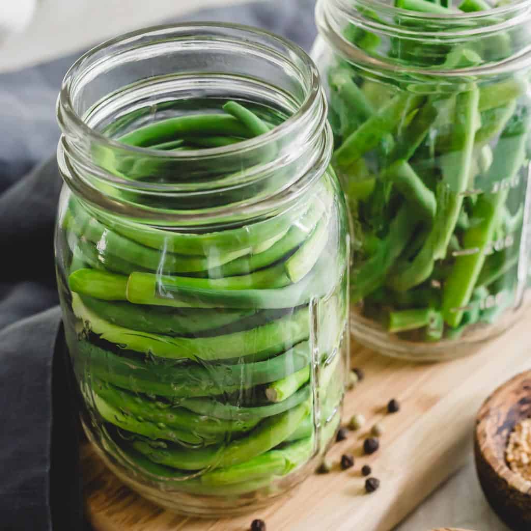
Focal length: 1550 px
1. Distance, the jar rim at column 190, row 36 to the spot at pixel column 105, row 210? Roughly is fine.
3 inches
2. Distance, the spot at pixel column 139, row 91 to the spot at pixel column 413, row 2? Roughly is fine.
4 inches
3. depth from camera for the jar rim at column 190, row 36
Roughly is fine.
19 inches
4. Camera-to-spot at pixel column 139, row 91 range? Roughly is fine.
20 inches
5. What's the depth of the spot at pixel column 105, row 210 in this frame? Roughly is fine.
18 inches
